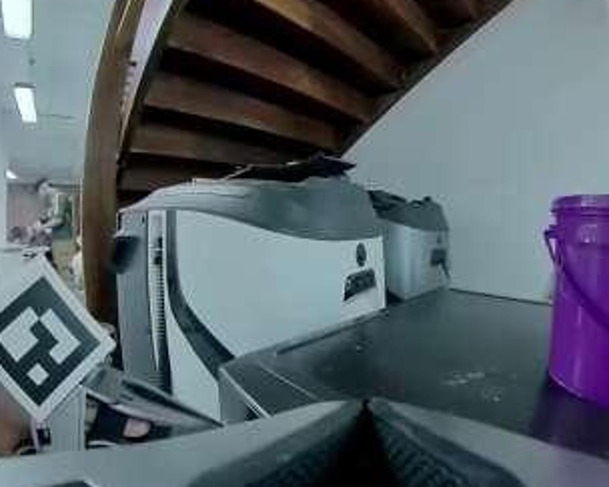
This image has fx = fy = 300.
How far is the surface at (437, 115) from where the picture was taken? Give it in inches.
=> Approximately 57.8 inches.
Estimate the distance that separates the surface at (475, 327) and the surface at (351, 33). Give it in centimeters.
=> Estimated: 143.5 centimeters.
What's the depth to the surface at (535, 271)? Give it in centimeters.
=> Estimated at 119.6 centimeters.
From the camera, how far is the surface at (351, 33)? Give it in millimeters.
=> Close to 1265 millimeters.
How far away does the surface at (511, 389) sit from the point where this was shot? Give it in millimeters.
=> Maybe 211 millimeters.
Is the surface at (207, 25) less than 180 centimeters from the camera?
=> yes
